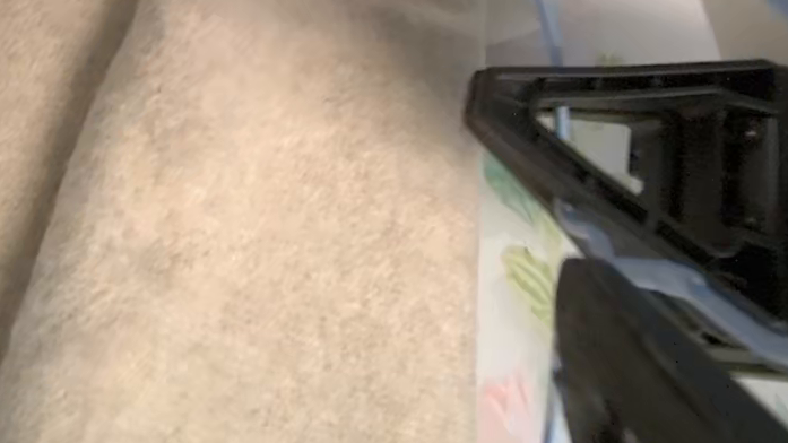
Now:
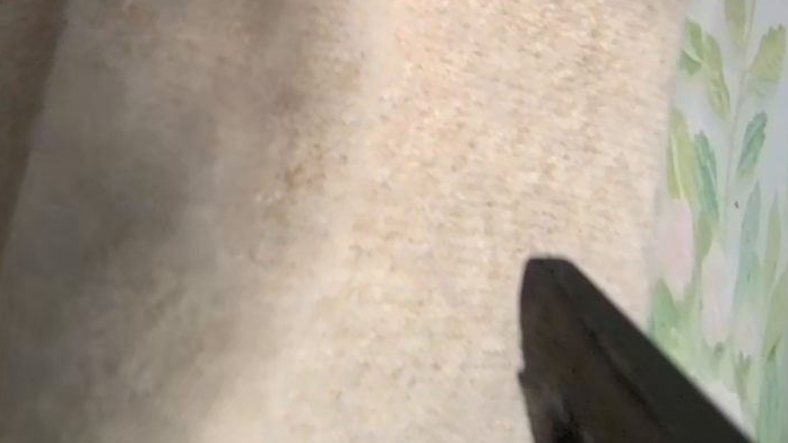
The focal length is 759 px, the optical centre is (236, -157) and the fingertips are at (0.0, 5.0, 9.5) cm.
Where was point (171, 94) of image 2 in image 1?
[108, 200]
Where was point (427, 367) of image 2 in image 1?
[278, 417]
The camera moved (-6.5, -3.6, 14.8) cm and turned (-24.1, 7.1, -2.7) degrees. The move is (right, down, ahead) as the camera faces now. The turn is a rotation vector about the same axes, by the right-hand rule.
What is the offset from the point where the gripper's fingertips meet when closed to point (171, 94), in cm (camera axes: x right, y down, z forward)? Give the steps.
Same point in image 1: (108, 200)
Lens distortion: small, but non-square pixels can throw off triangulation
Estimated depth ~ 11.3 cm
Right of the camera ~ -1.0 cm
Down from the camera ~ 3.5 cm
Offset = (right, down, depth) - fingertips = (-1.0, 3.5, 11.3) - (0.0, 5.0, 9.5) = (-1.0, -1.5, 1.8) cm
Between the fingers? no
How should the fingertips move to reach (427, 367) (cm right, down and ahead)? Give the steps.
Same point in image 1: (278, 417)
Lens distortion: small
Without the rotation = (278, 417) rotated by (24.1, -7.1, 2.7) degrees = (168, 18)
Shift in y = 18 - 367 = -349 px
Pixels from centre = 18 - (-157) = 175 px
Depth = (focal length * move down - pixels from centre * move ahead) / shift = (759 * (-3.6) - 175 * 14.8) / (-349) = (-2732.4 - 2590) / (-349) = -5322.4 / (-349) = 15.3 cm
Right of the camera ~ 3.9 cm
Down from the camera ~ 9.9 cm
Offset = (right, down, depth) - fingertips = (3.9, 9.9, 15.3) - (0.0, 5.0, 9.5) = (3.9, 4.9, 5.8) cm
Between the fingers? no
